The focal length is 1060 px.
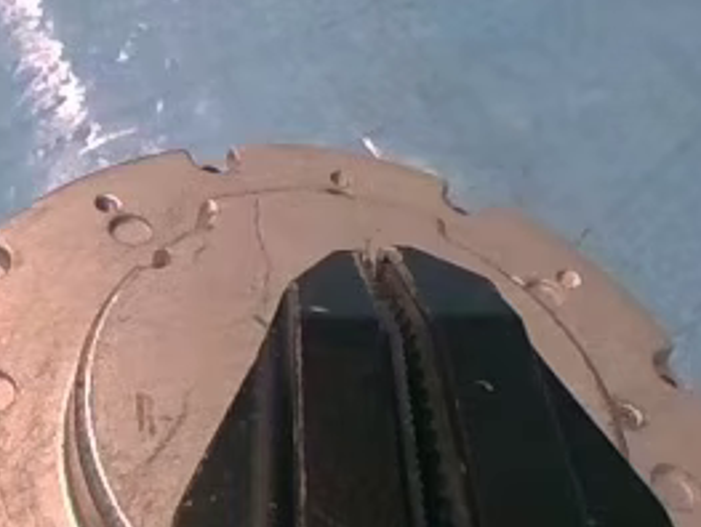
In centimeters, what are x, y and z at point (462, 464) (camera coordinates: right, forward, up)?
(0.7, 7.0, -1.3)

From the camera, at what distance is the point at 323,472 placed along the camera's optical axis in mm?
69

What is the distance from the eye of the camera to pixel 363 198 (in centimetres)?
13.5

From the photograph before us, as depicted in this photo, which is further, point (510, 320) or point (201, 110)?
point (201, 110)

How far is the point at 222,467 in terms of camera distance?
75 millimetres

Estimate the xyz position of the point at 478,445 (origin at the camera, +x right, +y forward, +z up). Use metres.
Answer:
(0.008, 0.071, -0.012)

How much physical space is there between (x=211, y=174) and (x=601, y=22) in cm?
12.3

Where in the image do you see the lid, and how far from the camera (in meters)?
[38, 405], 0.110 meters

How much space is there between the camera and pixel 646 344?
13.1 cm

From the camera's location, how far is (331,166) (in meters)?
0.139

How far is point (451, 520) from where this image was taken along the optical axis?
0.067 meters

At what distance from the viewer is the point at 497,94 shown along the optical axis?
0.217 meters

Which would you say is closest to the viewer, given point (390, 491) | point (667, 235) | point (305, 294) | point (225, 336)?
point (390, 491)

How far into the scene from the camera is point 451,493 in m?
0.068

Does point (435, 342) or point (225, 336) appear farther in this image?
point (225, 336)
